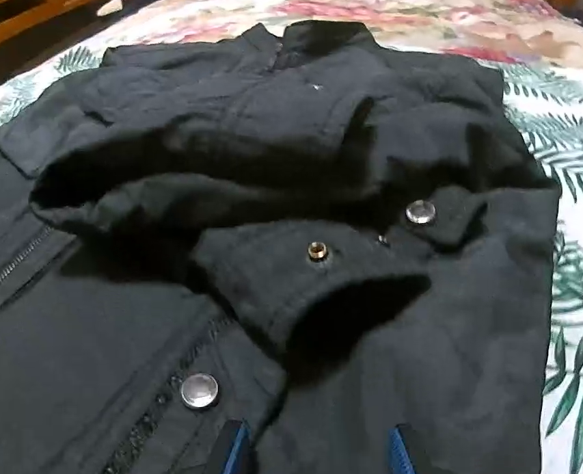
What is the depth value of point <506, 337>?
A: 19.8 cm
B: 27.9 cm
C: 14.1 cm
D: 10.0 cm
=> C
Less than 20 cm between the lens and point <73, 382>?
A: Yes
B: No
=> A
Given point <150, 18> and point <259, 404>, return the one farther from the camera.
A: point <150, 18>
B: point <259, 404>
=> A
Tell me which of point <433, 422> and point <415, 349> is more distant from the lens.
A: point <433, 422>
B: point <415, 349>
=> B
